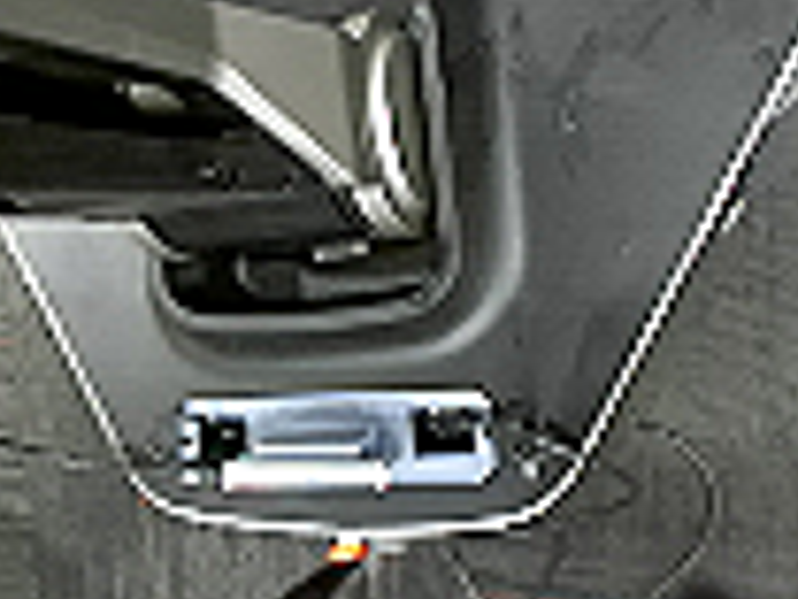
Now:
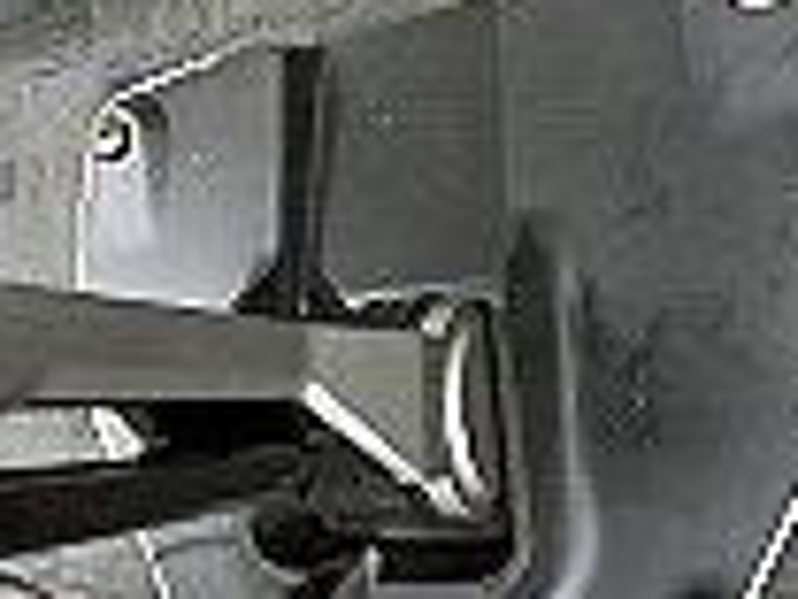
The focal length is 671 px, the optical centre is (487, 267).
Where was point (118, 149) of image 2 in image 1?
out of view
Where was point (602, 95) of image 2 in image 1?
out of view
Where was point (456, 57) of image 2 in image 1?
out of view
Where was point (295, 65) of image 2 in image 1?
out of view
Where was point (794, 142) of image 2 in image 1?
out of view
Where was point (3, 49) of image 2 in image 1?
out of view
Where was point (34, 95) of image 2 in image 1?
out of view
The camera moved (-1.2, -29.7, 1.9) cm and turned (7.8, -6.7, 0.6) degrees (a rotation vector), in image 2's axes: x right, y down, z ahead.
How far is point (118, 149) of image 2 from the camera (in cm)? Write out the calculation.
In image 1: out of view, so can't triangulate
Depth: about 59.3 cm
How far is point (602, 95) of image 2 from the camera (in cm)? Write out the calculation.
In image 1: out of view, so can't triangulate
Depth: about 42.9 cm
